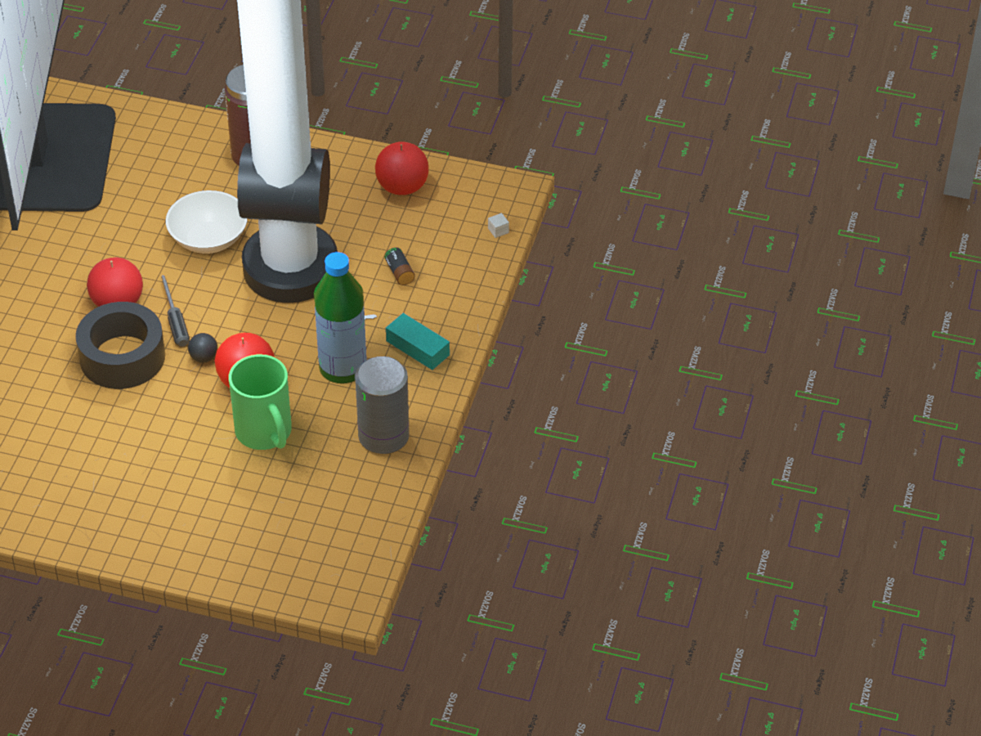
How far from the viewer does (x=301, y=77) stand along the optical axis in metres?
3.113

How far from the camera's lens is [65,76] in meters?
5.057

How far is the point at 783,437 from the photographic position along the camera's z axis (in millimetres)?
4415

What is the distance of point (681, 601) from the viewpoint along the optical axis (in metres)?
4.169

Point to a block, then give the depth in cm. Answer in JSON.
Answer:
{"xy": [418, 341], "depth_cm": 327.3}

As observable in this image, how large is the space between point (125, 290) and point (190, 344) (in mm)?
122

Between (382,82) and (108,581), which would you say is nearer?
(108,581)

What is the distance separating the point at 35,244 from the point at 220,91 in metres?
1.651

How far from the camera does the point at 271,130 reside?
3153 millimetres

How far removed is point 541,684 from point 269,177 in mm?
1194

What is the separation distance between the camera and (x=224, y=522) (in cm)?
310.0

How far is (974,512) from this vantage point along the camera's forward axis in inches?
169.37

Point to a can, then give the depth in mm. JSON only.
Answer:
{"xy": [382, 405], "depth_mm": 3101}

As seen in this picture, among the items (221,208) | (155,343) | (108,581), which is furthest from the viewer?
(221,208)

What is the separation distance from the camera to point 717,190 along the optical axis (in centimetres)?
484.1

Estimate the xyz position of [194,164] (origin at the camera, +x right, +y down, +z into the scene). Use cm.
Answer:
(-42.3, -29.1, 353.9)

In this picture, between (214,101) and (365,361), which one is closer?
(365,361)

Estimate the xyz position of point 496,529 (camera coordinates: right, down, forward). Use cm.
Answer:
(1.1, 27.9, 427.0)

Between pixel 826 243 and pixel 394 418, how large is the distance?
1.818 m
